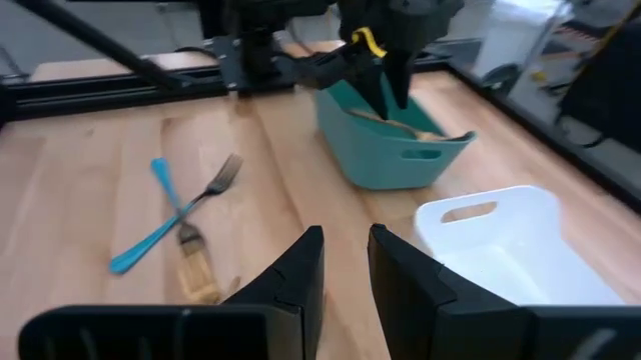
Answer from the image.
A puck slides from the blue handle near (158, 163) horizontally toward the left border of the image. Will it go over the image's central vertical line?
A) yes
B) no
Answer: B
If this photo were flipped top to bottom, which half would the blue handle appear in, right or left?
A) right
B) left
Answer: B
